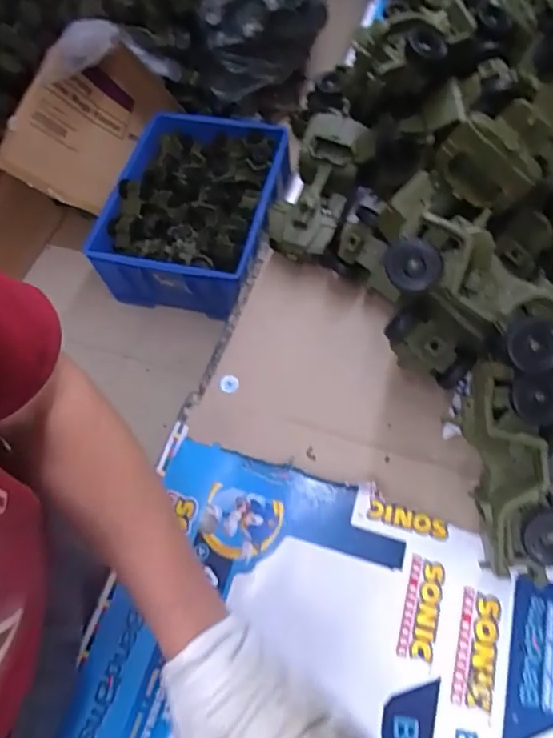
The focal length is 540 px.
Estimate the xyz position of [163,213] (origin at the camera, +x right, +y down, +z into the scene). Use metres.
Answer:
(-0.288, -0.416, 1.372)

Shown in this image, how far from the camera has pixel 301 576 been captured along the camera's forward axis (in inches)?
21.04

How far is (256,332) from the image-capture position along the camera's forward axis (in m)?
0.64

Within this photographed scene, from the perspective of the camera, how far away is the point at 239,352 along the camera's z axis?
63.2 centimetres

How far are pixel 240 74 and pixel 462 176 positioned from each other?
4.270ft

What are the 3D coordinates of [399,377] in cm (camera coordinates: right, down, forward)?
(13.9, 0.3, 59.9)

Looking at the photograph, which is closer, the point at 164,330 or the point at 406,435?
the point at 406,435

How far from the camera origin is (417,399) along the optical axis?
1.928 feet

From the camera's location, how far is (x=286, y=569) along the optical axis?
0.54m

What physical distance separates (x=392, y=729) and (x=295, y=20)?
1613mm

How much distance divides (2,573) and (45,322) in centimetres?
13.6

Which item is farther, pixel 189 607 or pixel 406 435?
pixel 406 435

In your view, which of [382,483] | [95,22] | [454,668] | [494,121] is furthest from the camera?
[95,22]

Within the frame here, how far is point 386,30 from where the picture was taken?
19.00 inches

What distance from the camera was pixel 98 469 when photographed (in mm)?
383

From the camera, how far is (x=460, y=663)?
0.49 meters

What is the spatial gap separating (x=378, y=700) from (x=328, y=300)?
391 millimetres

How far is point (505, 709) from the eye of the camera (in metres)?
0.48

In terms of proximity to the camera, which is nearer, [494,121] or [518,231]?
[494,121]

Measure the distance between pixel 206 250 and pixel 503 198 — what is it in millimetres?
995

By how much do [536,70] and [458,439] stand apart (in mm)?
377

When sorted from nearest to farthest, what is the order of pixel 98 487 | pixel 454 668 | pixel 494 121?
1. pixel 98 487
2. pixel 494 121
3. pixel 454 668

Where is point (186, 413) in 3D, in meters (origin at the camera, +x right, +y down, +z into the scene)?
(-0.095, 0.040, 0.604)
